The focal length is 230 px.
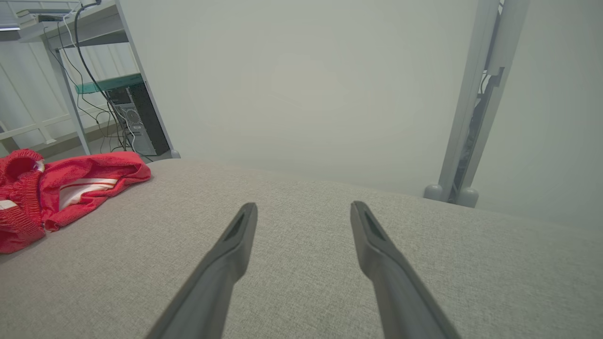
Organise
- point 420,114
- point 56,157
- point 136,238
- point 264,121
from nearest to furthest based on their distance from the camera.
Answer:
1. point 136,238
2. point 420,114
3. point 264,121
4. point 56,157

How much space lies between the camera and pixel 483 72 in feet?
1.397

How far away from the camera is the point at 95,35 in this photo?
87.8 cm

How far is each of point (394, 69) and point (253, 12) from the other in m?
0.362

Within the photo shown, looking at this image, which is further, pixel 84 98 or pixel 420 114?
pixel 84 98

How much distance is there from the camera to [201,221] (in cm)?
29.8

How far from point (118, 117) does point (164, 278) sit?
165.0cm

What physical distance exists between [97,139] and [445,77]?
8.978 ft

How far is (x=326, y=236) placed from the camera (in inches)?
10.07

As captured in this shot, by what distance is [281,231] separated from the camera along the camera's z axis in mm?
268

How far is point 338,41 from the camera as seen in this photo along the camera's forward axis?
502 mm

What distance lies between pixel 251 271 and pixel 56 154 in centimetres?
260.3

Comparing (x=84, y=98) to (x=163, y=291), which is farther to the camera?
(x=84, y=98)

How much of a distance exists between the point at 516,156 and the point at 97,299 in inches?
27.97

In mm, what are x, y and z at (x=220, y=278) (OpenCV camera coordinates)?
(-24, 27, 70)

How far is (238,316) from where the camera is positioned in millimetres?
184

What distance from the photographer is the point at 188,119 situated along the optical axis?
82.7cm

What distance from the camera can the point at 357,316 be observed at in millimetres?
176

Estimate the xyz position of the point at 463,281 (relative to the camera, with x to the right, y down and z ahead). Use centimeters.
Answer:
(14.1, 7.9, 19.5)

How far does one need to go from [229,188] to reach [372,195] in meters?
0.226

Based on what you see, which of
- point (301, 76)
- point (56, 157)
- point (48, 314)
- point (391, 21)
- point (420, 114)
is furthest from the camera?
point (56, 157)

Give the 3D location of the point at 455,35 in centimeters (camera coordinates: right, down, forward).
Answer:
(28.7, -28.4, 41.1)

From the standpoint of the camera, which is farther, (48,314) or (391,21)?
(391,21)
